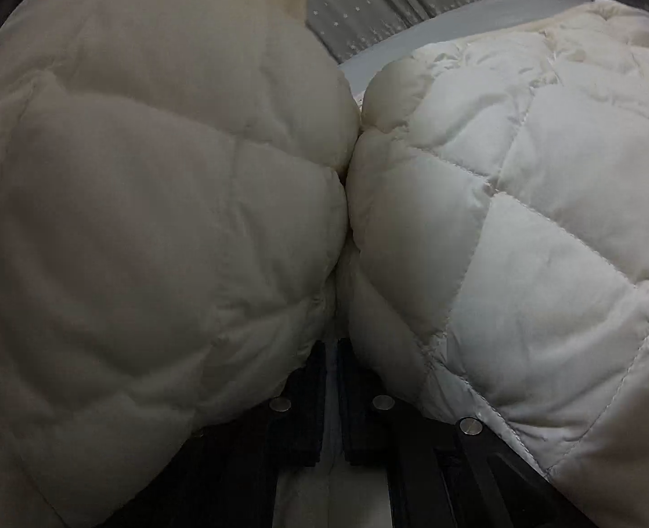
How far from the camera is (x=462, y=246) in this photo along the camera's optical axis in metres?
0.06

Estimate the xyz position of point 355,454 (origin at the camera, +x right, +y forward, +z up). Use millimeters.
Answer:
(8, 59, -48)

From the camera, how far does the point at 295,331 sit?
0.08 metres

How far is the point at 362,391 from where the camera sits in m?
0.07

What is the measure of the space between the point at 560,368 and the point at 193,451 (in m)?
0.09

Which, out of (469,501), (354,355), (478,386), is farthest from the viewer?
(354,355)

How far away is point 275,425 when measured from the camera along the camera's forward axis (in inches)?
2.40

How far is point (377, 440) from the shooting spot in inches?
2.36

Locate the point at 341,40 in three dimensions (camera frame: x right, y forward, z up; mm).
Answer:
(116, 1682, 1771)

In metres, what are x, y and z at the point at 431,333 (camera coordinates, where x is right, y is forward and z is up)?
(0.029, 0.069, -0.018)

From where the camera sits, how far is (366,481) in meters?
0.06

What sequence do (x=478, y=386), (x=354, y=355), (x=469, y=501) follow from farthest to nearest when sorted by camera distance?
(x=354, y=355)
(x=478, y=386)
(x=469, y=501)

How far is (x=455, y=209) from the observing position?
6.2 centimetres

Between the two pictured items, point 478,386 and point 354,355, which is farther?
point 354,355

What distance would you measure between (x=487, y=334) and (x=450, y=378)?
0.056 ft

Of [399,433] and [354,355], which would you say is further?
[354,355]

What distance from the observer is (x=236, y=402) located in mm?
62

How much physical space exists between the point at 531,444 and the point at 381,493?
4.4cm

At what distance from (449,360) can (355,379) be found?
28mm

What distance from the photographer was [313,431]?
61 mm

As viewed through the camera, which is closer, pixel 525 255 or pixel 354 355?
pixel 525 255

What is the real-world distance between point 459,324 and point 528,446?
41mm

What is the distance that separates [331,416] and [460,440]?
40 millimetres
